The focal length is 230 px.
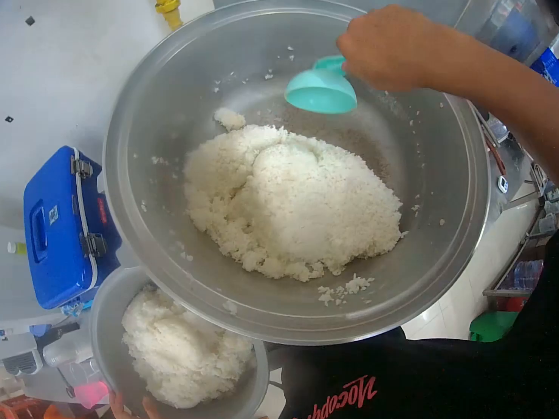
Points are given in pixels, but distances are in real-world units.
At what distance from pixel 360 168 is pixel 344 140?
13.9cm

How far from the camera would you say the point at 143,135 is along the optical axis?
268mm

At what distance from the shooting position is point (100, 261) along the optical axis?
0.32 meters

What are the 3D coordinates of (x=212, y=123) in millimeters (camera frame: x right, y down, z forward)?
(-132, -175, 430)

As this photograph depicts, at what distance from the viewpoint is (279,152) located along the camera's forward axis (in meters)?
0.32

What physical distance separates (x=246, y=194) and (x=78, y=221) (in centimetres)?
31.9

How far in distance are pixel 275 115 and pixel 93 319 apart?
21.84 inches

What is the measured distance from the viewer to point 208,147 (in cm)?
35.5

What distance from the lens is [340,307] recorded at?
20.5 cm

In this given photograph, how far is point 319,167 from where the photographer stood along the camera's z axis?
321 millimetres

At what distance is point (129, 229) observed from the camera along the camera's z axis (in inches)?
7.83

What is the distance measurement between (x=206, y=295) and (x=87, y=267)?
0.28 metres

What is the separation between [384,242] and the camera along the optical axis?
1.099 feet

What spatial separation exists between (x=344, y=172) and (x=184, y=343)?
1.237 ft

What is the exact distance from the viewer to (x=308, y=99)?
29.1 cm

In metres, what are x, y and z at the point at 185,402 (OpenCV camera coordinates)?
(-0.185, 0.393, 0.320)

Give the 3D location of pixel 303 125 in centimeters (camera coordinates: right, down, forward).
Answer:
(5.0, -17.0, 44.7)

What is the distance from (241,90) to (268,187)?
243 millimetres
